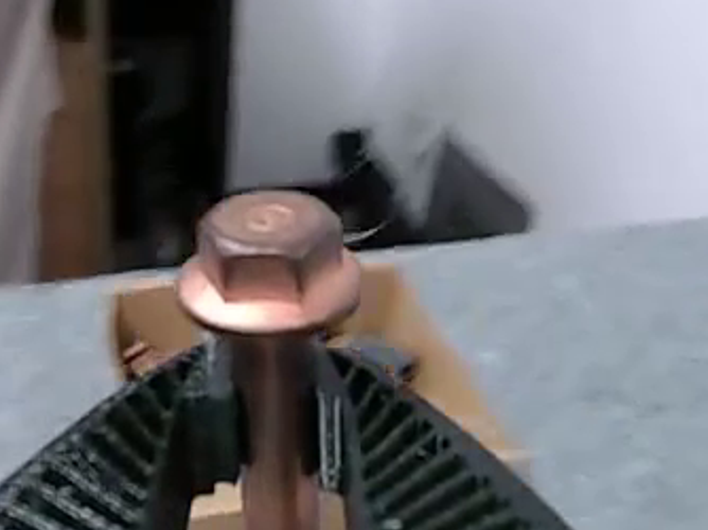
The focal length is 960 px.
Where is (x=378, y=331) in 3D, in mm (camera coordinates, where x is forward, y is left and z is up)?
(548, -14, -37)

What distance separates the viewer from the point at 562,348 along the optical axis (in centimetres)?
55.3

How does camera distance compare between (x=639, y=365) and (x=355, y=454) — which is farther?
(x=639, y=365)

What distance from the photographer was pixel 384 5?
75.65 inches

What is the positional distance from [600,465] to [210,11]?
1.593 m

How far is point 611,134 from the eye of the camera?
128.4 cm

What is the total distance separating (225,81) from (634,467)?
1.593 metres

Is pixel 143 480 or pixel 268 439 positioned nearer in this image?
pixel 143 480

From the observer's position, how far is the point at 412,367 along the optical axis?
0.506 meters

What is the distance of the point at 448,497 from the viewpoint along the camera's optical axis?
0.100m

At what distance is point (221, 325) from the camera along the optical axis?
0.114 meters

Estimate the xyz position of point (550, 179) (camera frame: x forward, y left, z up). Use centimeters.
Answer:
(145.4, -29.3, 12.9)

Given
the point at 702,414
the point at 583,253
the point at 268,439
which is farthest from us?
the point at 583,253

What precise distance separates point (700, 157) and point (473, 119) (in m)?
0.566

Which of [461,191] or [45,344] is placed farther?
[461,191]

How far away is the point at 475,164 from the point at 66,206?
27.37 inches

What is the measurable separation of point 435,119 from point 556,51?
0.437 metres

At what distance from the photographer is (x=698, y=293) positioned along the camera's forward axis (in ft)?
1.973

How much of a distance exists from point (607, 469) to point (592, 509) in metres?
0.029

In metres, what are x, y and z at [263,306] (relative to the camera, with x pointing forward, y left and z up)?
(0.115, 0.011, -0.005)

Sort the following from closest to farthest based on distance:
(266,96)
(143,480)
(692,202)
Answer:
1. (143,480)
2. (692,202)
3. (266,96)

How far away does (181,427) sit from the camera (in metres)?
0.116

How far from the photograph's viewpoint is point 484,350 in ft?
1.805
